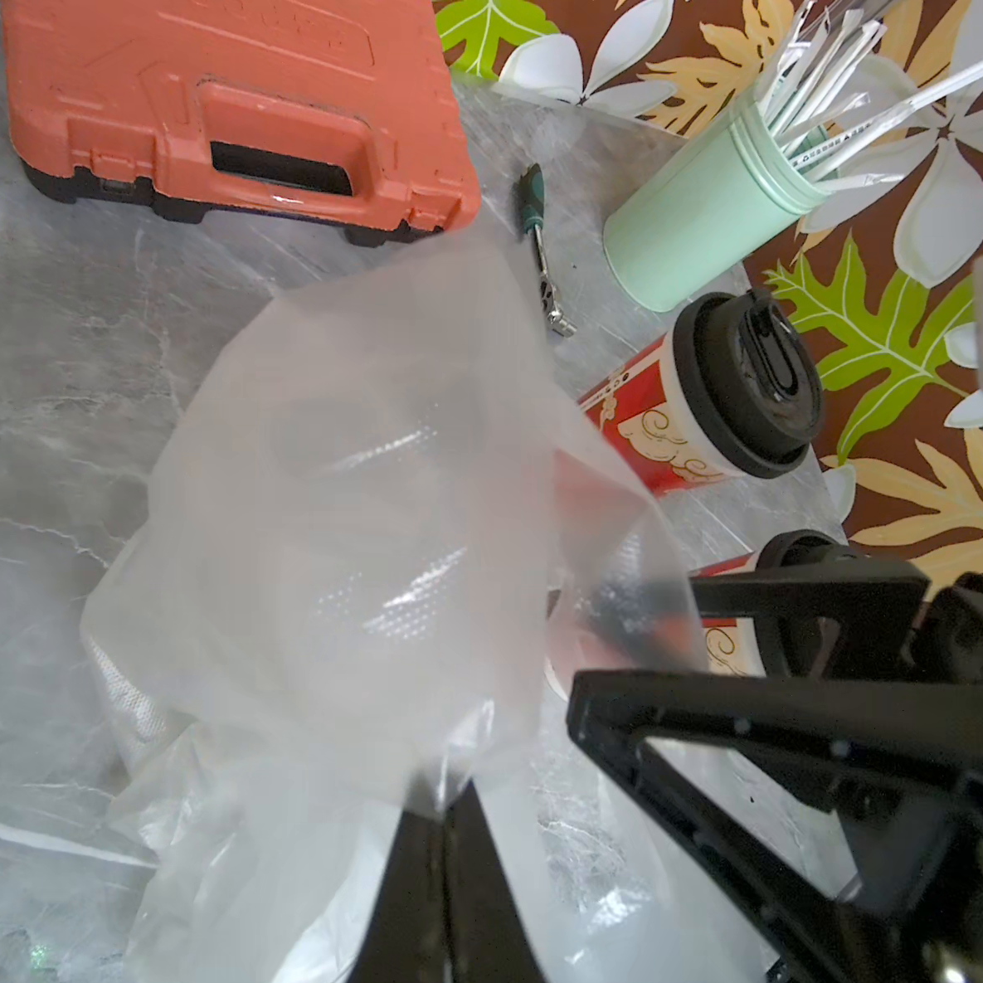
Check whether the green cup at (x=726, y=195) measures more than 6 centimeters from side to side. yes
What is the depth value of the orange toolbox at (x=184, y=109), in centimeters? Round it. about 29 centimeters
